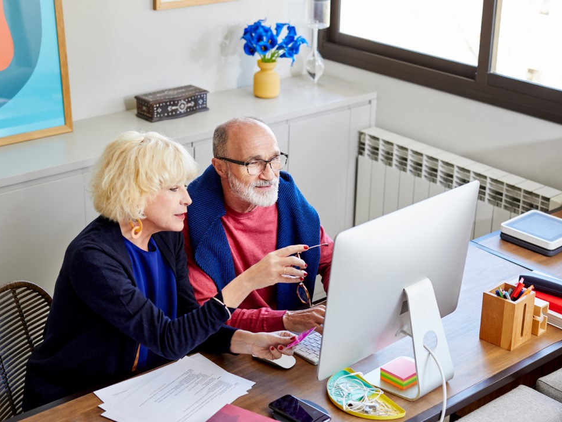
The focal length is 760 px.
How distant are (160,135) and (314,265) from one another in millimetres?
704

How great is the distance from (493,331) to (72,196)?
5.52ft

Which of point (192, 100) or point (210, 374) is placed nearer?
point (210, 374)

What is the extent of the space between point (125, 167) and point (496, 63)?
6.53ft

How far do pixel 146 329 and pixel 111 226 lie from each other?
0.30 meters

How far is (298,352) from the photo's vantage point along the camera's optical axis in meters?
2.04

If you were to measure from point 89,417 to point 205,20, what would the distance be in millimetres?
2336

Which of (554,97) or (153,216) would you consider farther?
(554,97)

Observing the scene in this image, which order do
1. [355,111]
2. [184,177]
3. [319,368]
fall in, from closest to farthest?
1. [319,368]
2. [184,177]
3. [355,111]

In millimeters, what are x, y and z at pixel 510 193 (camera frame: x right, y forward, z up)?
(980, 3244, 74)

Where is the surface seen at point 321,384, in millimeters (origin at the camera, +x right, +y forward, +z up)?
(103, 1928, -437)

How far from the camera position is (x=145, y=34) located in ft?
11.4

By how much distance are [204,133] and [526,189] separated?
137 centimetres

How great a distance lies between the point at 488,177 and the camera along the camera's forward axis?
3.30 meters

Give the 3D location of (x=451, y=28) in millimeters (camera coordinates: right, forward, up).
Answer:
(799, 3559, 854)

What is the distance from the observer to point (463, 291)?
2.37 meters

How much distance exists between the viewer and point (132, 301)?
192 cm

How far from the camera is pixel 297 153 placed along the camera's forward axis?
144 inches

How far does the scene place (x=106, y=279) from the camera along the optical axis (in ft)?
6.31

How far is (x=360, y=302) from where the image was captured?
5.66 ft

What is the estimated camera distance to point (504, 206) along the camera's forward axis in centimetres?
329

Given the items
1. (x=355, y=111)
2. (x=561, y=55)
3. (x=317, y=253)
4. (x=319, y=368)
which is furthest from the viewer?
(x=355, y=111)

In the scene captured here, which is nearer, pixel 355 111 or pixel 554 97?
pixel 554 97
